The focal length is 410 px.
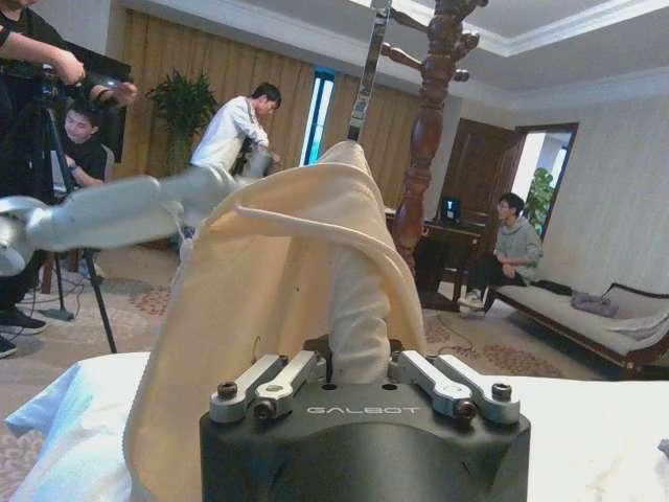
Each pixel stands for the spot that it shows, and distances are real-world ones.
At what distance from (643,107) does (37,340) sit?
4.846 metres

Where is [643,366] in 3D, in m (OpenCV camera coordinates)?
(2.043, 0.741, 2.640)

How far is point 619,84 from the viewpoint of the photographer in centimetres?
389.6

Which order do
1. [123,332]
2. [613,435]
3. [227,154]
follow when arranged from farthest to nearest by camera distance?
[227,154]
[123,332]
[613,435]

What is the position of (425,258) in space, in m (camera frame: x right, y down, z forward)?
(0.962, 0.056, 4.111)

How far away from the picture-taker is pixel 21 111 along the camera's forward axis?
1.531m

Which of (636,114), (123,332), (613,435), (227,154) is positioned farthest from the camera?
(636,114)

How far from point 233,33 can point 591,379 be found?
4.605 m

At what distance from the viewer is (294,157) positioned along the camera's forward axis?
518.8cm

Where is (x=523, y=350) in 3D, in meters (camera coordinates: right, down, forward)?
(1.553, 0.787, 3.272)

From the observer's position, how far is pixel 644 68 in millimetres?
3552

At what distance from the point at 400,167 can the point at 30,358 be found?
4.745m

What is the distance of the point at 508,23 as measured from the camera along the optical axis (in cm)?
349.3

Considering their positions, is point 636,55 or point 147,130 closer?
point 636,55

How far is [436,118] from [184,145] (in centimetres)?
412.9

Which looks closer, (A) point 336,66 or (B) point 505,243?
(B) point 505,243

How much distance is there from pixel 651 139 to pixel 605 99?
0.715 m

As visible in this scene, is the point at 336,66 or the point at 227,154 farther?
the point at 336,66

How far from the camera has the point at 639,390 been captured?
1.178 metres

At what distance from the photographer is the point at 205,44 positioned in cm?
456.7

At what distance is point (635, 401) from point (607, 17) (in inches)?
118.76

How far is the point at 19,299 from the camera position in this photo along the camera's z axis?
6.392 ft

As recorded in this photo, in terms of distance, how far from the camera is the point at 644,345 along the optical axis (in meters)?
2.643
